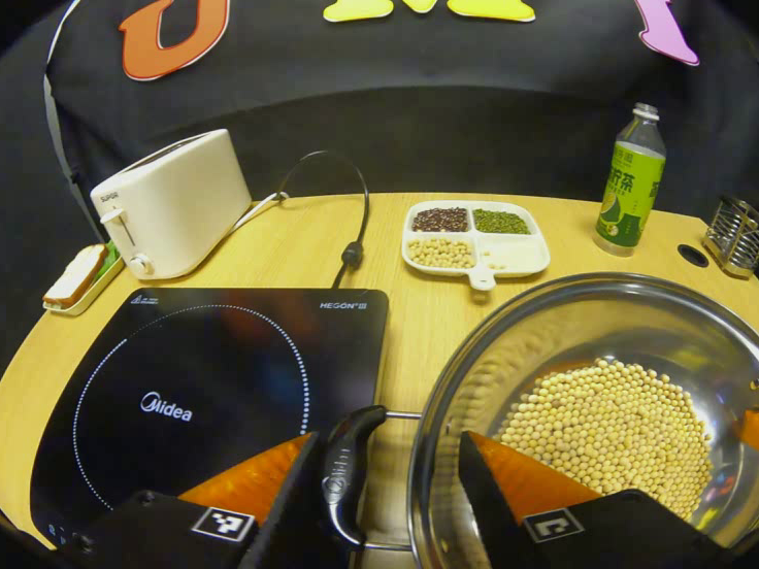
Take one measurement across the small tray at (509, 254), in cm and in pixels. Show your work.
Real span: about 15.9 cm
Edges: (402, 242), (547, 248)
Span in the image = sqrt((547 - 402)^2 + (248 - 242)^2) = 145 px
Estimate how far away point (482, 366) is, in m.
0.163
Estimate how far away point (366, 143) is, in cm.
48.2
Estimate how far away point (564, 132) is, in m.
0.446
